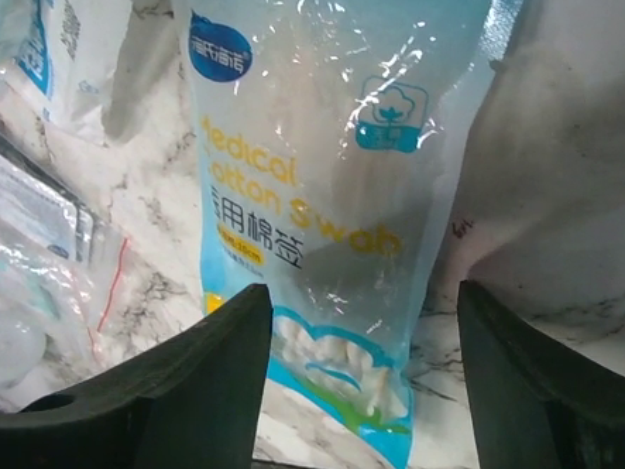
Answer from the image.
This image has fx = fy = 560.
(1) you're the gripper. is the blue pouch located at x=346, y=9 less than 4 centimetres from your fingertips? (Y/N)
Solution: N
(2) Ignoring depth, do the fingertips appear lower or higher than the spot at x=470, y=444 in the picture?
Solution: higher
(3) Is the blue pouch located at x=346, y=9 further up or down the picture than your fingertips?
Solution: up
